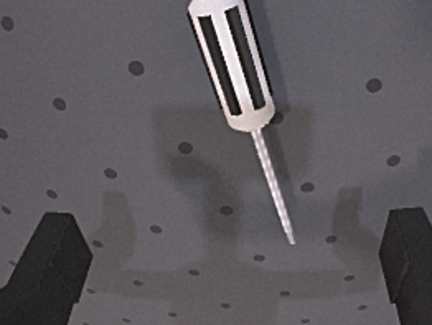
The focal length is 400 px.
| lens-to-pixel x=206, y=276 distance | 24 cm |
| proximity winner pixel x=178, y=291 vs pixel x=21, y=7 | pixel x=21, y=7 |
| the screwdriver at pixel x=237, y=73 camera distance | 13 cm |
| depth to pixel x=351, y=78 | 15 cm |
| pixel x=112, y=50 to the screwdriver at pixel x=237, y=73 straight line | 5 cm |
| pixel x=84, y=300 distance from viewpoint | 28 cm |
